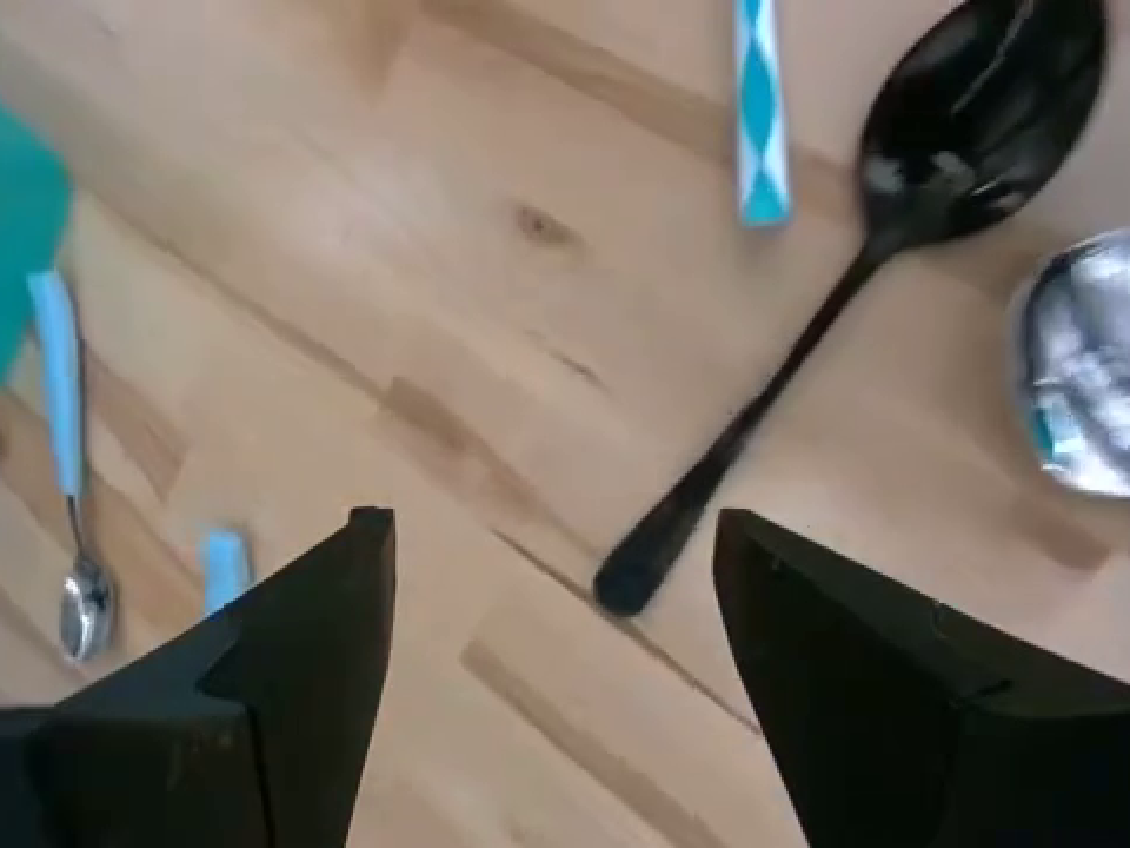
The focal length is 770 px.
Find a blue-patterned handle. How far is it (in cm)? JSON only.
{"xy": [48, 290], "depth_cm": 29.7}
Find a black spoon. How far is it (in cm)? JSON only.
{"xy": [985, 102], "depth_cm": 15.8}
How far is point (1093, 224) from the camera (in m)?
0.158
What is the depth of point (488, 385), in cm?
22.5
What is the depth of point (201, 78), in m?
0.262
